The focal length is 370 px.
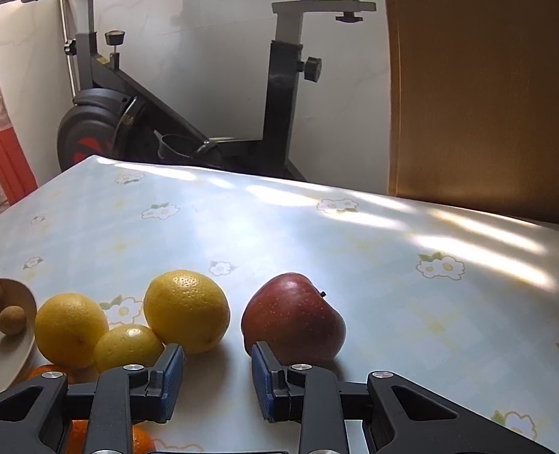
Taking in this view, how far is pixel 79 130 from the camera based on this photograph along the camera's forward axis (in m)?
1.01

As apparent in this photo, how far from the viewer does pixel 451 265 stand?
307mm

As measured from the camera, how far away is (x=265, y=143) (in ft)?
2.78

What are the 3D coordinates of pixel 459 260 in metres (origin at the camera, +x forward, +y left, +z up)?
(0.312, -0.167, -0.026)

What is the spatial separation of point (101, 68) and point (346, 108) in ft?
2.30

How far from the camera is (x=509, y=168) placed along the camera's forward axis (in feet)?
1.24

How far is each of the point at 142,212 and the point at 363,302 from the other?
285mm

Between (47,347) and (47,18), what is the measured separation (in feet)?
4.55

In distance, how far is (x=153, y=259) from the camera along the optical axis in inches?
13.63

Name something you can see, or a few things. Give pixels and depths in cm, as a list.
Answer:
- apple (293, 319): 20.0 cm
- table (382, 264): 31.7 cm
- lemon (186, 308): 22.3 cm

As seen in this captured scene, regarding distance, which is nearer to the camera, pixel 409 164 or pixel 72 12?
pixel 409 164

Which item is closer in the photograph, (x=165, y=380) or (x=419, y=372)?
(x=165, y=380)

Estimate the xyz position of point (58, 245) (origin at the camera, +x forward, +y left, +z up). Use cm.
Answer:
(38.4, 25.9, -1.7)

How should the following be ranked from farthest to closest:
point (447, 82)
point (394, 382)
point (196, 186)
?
1. point (196, 186)
2. point (447, 82)
3. point (394, 382)

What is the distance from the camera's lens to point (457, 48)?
1.090 feet

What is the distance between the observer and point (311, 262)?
1.069ft

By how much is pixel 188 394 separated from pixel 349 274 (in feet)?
0.54

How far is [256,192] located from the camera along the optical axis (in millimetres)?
445
